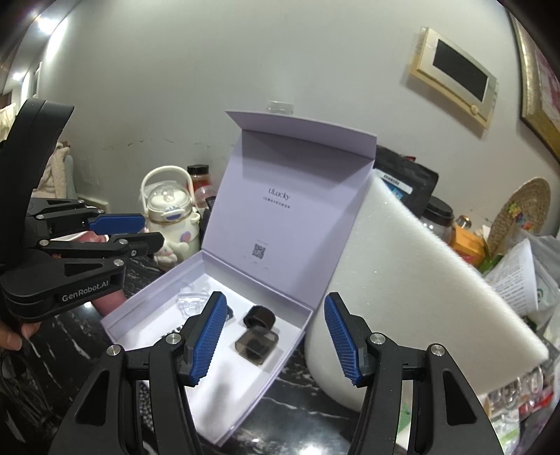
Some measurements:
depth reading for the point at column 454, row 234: 14 inches.
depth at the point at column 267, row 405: 9 inches.
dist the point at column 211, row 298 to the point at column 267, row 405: 8 inches.
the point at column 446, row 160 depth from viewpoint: 14 inches.
